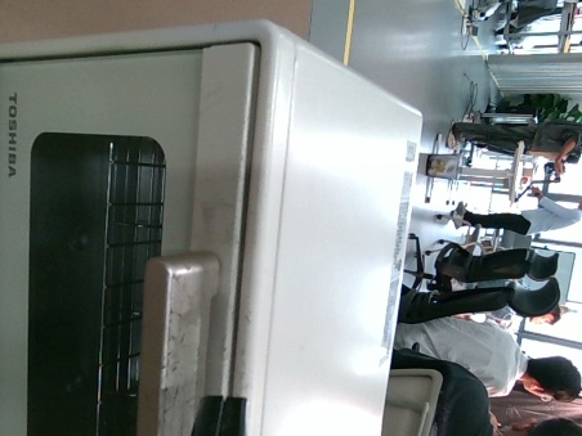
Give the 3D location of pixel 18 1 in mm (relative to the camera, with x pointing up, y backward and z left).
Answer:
(131, -296, 164)

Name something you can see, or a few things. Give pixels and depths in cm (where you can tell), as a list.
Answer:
- oven door [90,299]
- silver bar handle [177,349]: 16.4 cm

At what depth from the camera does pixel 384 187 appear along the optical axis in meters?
0.286

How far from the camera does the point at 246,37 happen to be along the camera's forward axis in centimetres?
17.1

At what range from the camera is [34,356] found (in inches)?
10.87

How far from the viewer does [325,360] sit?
0.241 metres

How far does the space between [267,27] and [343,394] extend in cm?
19.5

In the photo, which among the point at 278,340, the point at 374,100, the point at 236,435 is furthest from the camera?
the point at 374,100

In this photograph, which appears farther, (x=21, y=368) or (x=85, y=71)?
(x=21, y=368)

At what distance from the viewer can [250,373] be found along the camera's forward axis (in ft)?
0.589

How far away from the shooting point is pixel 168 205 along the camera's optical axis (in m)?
0.192

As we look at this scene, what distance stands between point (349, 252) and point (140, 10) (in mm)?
266

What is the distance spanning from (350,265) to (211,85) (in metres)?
0.119

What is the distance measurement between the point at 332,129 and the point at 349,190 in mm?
37

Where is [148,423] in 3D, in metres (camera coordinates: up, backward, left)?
(-0.070, -0.161, 0.048)

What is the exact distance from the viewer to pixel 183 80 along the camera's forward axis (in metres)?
0.186

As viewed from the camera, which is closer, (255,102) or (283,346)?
(255,102)

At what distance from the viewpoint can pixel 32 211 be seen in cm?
25.2
